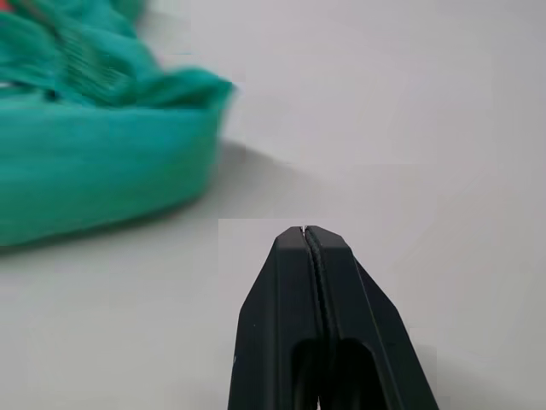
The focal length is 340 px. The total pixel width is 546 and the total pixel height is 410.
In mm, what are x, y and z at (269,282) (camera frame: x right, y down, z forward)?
(0, 16, 69)

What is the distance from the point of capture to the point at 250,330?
61 mm

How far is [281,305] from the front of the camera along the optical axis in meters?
0.062

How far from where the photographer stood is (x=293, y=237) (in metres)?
0.083

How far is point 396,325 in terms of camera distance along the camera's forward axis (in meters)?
0.062

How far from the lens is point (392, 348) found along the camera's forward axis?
58 mm

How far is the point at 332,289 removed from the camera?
0.213 ft

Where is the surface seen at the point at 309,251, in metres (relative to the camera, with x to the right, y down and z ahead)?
(0.009, 0.010, 0.076)

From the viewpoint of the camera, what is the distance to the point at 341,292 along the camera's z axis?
0.065m

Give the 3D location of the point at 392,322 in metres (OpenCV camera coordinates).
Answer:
(0.023, 0.022, 0.063)

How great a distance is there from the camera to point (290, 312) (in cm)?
6.1

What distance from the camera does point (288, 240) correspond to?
0.080 m
